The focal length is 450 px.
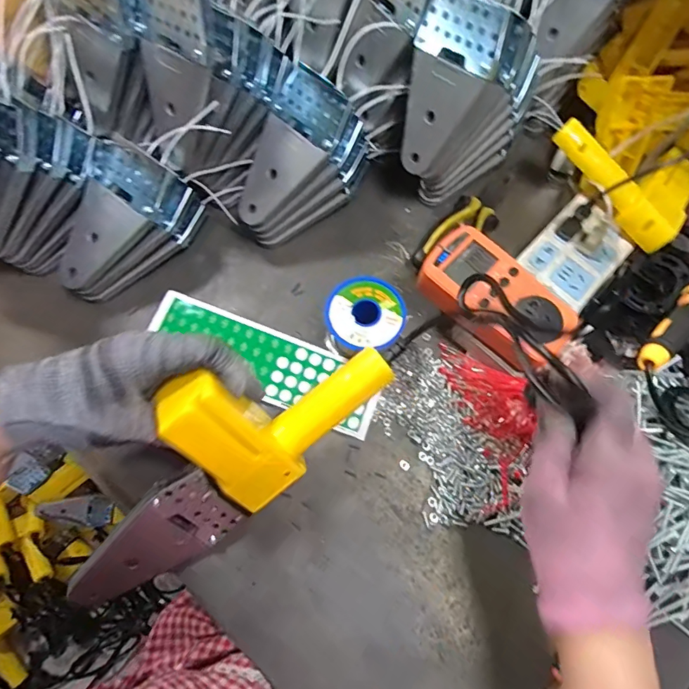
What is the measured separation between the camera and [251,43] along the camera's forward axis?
0.369 meters

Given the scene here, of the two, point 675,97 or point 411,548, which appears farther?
point 675,97

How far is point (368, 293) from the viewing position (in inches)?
14.94

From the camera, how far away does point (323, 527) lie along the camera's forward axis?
1.209 ft

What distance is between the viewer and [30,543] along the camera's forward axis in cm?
95.9

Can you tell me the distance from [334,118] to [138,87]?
0.575ft

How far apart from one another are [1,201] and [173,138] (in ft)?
0.482

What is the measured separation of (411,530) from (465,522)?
45 mm

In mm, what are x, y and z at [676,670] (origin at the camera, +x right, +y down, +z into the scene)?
(252, 247, 331)

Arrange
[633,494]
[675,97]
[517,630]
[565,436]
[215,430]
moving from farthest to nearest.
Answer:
[675,97]
[517,630]
[215,430]
[565,436]
[633,494]

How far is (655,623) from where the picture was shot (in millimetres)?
337

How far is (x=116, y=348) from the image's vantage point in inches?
11.21

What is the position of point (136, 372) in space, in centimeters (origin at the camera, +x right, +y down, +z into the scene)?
(-12.8, 1.8, 28.7)

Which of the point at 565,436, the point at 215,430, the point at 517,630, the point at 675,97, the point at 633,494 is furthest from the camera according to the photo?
the point at 675,97

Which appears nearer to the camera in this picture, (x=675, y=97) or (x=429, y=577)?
(x=429, y=577)

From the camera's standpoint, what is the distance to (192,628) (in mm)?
456

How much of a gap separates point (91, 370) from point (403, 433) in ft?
0.799

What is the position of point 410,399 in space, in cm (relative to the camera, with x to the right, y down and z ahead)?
(6.0, 4.9, 40.2)

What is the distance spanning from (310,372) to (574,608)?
0.254m

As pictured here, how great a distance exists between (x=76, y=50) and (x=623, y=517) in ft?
1.727

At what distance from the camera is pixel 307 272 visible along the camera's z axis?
462 millimetres

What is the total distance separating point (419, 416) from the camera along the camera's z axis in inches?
15.67

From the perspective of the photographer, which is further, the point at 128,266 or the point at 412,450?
the point at 128,266
